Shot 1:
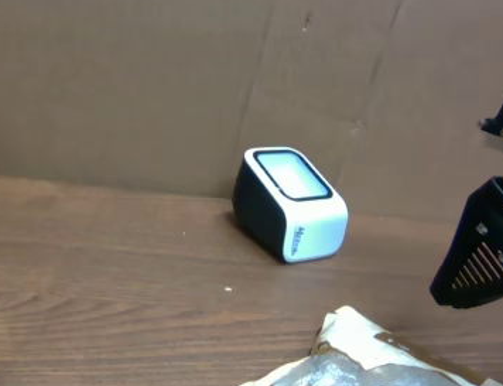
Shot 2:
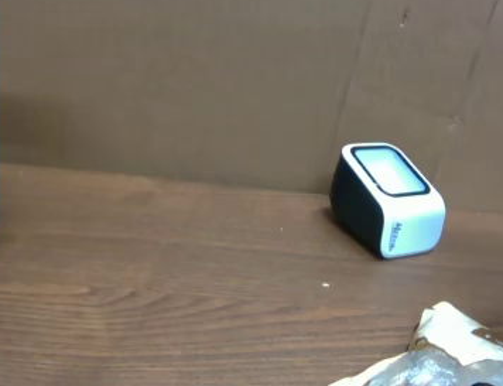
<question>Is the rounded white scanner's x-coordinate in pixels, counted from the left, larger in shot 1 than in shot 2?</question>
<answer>no</answer>
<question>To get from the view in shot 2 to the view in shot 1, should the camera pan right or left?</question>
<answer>right</answer>
